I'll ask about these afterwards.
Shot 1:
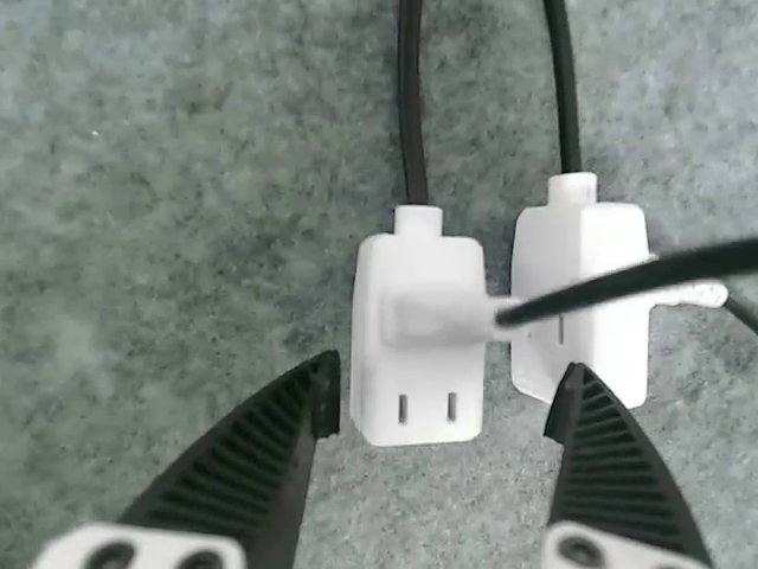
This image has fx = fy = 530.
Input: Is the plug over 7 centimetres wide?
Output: Nope.
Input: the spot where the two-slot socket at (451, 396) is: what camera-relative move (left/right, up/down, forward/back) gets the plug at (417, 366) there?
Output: 0.9 centimetres right, 0.8 centimetres down, 0.4 centimetres forward.
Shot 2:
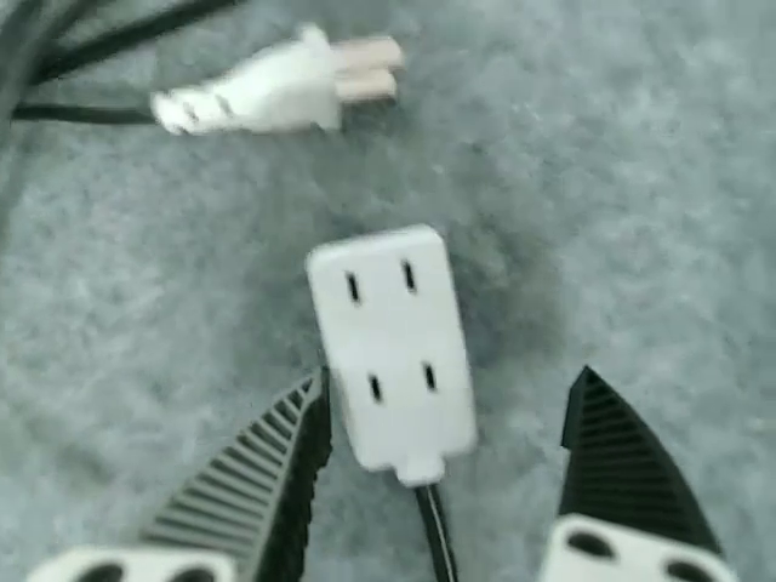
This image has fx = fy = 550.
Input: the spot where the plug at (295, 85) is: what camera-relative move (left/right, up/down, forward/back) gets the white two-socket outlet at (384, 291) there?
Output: 1.9 centimetres left, 4.3 centimetres up, 0.0 centimetres forward.
